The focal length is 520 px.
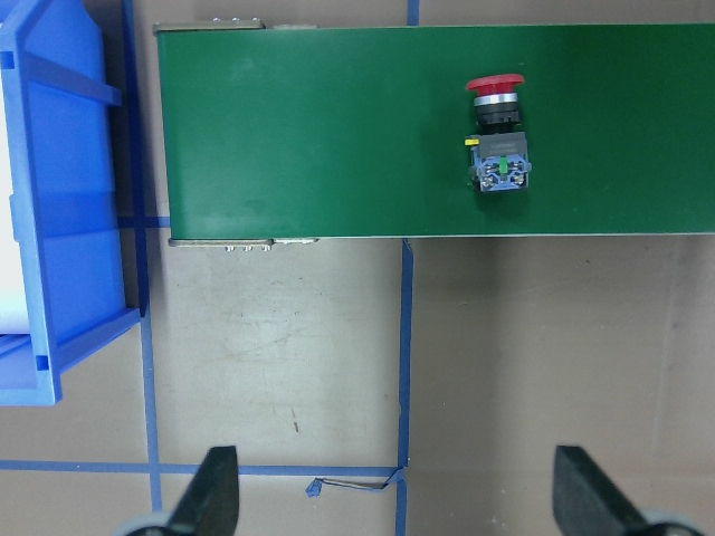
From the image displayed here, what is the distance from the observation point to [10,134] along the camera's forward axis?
315 millimetres

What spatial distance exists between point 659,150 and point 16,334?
1.797 feet

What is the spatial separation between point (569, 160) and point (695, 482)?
0.351 metres

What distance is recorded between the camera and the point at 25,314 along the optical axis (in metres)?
0.448

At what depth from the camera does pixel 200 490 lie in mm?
119

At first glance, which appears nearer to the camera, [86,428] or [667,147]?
[667,147]

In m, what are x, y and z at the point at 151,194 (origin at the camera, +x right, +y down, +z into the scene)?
(-0.185, -0.067, 0.458)

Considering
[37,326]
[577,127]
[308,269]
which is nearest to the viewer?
[37,326]

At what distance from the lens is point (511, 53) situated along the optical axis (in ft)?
1.220

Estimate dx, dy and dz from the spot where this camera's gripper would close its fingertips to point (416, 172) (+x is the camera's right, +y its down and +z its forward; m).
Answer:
(0.029, -0.130, 0.225)

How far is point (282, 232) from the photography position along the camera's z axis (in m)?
0.392

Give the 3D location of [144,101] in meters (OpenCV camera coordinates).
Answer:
(-0.186, -0.146, 0.445)

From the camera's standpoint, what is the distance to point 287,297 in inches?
18.60

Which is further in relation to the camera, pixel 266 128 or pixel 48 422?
pixel 48 422

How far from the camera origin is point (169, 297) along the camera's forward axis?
47.4cm

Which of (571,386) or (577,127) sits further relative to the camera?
(571,386)

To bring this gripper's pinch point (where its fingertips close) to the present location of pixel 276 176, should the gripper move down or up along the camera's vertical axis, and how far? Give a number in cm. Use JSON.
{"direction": "up", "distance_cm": 12.7}

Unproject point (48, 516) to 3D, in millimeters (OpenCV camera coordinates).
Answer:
(-310, 245, 511)

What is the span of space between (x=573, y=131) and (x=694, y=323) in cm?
23.0

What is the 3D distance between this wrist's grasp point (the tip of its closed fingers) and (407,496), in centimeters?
38.0

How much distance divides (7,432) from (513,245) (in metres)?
0.511

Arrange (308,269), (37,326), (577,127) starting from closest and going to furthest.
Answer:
(37,326)
(577,127)
(308,269)

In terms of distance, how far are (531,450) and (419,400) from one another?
118 mm

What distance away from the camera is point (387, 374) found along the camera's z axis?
48.3 centimetres

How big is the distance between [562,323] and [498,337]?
5.9 cm

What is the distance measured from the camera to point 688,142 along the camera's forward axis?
38.0 cm

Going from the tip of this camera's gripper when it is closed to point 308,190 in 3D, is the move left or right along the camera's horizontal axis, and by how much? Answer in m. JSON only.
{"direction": "left", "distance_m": 0.051}
